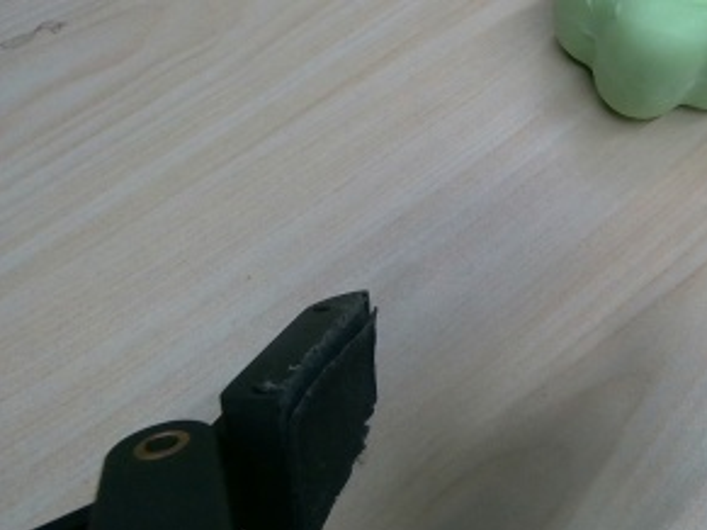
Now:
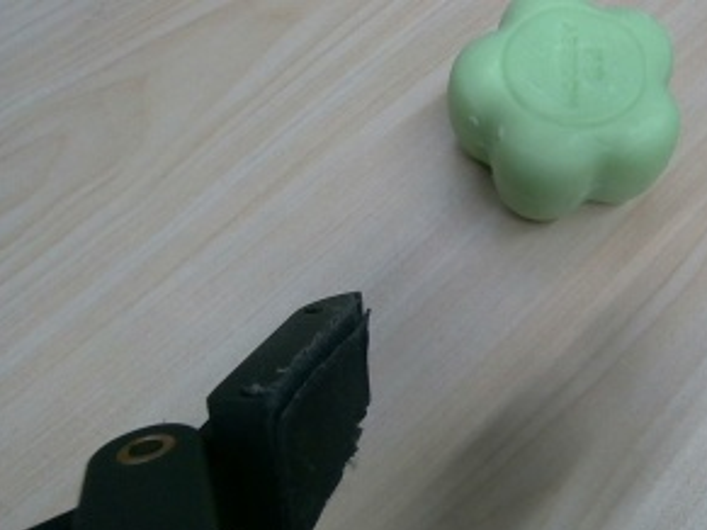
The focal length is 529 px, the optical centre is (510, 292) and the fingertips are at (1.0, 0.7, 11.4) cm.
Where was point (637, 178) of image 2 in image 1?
out of view
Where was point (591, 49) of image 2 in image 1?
out of view
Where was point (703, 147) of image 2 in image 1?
out of view
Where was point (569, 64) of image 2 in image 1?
out of view
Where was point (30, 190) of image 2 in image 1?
[125, 54]
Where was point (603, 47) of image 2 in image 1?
out of view
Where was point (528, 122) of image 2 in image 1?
out of view
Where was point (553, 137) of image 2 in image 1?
[673, 14]
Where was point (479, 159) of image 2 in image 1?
[577, 58]
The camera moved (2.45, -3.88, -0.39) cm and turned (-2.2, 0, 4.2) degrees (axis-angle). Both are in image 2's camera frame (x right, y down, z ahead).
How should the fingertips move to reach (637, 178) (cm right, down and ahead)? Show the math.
Same point in image 1: out of view, so can't triangulate
Depth ≈ 14.2 cm
Right of the camera = (x − centre x) × depth ÷ focal length = (637 − 510) × 14.2 ÷ 529 = 3.4 cm
Down from the camera = (y − centre y) × depth ÷ focal length = (178 − 292) × 14.2 ÷ 529 = -3.1 cm
Offset = (right, down, depth) − fingertips = (3.4, -3.1, 14.2) − (1.0, 0.7, 11.4) = (2.4, -3.8, 2.8) cm
Between the fingers? no
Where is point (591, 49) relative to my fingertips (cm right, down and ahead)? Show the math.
Same point in image 1: out of view, so can't triangulate
Depth ≈ 14.0 cm
Right of the camera = (x − centre x) × depth ÷ focal length = (591 − 510) × 14.0 ÷ 529 = 2.1 cm
Down from the camera = (y − centre y) × depth ÷ focal length = (49 − 292) × 14.0 ÷ 529 = -6.4 cm
Offset = (right, down, depth) − fingertips = (2.1, -6.4, 14.0) − (1.0, 0.7, 11.4) = (1.1, -7.1, 2.6) cm
Between the fingers? no
